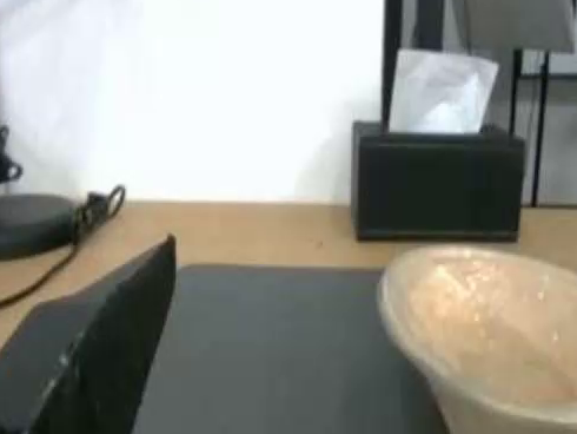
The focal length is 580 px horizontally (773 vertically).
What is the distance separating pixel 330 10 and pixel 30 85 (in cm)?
41.7

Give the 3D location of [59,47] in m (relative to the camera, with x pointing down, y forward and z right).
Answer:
(-0.168, 0.818, -0.305)

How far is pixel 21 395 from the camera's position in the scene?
3.38 inches

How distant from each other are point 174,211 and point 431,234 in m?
0.341

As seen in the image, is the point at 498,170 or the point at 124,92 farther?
the point at 124,92

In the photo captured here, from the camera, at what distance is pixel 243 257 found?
2.051ft

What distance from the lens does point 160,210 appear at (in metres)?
0.782

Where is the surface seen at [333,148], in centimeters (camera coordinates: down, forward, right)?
(-7.1, 80.5, 6.5)

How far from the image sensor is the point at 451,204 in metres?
0.649

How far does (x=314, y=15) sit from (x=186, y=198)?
261 mm

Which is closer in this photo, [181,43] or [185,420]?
[185,420]

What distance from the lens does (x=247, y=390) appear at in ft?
1.300

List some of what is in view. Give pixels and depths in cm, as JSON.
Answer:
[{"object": "beige shallow bowl", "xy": [523, 369], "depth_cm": 36.0}]

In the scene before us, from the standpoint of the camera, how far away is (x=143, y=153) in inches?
32.71

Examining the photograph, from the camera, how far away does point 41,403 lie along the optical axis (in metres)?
0.084

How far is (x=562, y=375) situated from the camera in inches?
13.30

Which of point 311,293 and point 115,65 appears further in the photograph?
point 115,65

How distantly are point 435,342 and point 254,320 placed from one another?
6.86 inches
